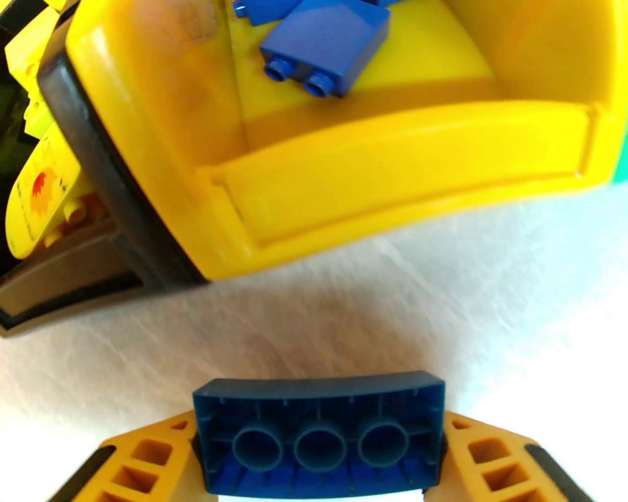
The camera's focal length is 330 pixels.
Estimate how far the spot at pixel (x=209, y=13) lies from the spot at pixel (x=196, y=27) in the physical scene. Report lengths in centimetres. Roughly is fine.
2 centimetres

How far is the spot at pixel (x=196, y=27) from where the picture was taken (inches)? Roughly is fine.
3 inches

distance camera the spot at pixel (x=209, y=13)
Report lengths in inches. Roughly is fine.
3 inches

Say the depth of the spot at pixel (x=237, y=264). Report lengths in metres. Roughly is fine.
0.07 metres

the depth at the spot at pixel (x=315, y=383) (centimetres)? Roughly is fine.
9 centimetres

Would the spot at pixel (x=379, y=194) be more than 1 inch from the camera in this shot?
yep

